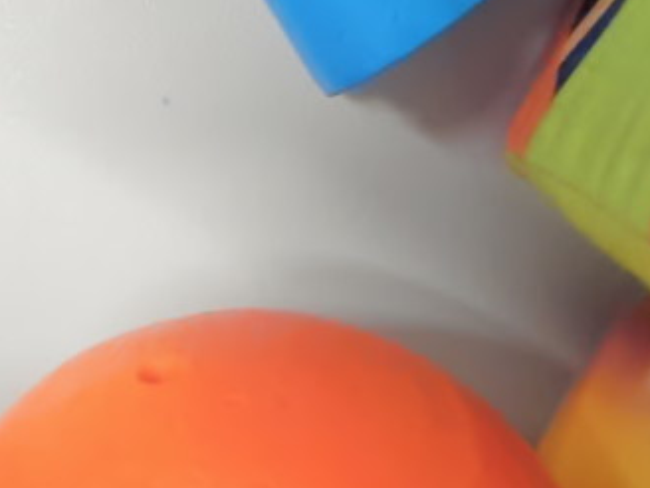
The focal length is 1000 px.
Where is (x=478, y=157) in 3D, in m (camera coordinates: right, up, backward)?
(0.020, 0.011, -0.137)

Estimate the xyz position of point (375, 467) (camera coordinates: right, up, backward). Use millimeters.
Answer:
(4, -19, -84)

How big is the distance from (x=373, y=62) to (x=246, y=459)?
42 millimetres

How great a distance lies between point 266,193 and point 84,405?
5.3 centimetres

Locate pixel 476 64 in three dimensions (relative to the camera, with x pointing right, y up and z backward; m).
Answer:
(0.019, 0.023, -0.134)

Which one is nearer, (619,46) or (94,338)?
(619,46)

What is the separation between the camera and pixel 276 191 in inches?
5.35

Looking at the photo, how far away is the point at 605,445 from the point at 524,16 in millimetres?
55

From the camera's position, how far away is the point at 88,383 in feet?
0.304

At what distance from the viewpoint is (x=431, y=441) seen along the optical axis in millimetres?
88

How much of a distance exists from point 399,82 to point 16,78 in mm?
50

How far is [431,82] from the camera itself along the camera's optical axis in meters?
0.134

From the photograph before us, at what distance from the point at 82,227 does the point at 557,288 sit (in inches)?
2.59

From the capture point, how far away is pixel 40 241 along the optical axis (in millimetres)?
135

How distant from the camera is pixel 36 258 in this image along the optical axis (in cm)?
13.6

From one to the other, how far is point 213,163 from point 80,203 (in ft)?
0.061

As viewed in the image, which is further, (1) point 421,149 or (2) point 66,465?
(1) point 421,149

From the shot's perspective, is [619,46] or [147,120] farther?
[147,120]

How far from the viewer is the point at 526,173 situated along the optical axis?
0.117 metres

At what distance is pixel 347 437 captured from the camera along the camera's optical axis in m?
0.085

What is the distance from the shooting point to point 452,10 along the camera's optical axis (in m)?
0.100
